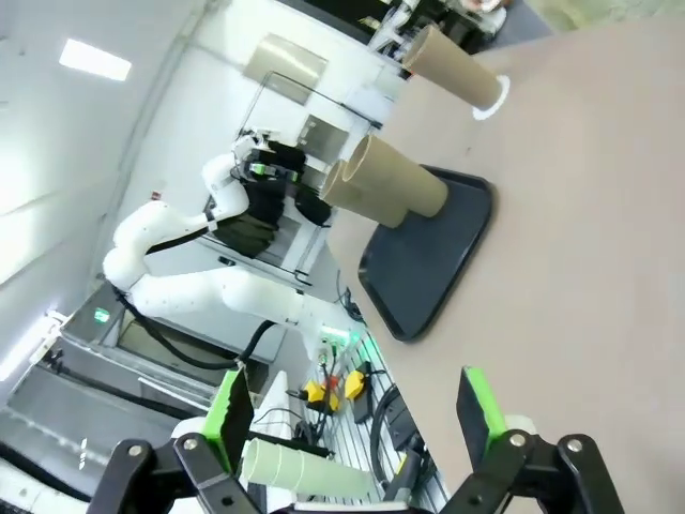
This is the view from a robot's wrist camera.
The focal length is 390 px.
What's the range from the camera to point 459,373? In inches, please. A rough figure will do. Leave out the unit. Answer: 17
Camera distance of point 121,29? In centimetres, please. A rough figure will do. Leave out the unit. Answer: 232
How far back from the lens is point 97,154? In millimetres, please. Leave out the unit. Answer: 2993
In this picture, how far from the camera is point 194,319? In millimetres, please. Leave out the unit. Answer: 4398
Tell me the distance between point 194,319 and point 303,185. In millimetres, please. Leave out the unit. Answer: 2048
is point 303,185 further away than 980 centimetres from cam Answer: nope
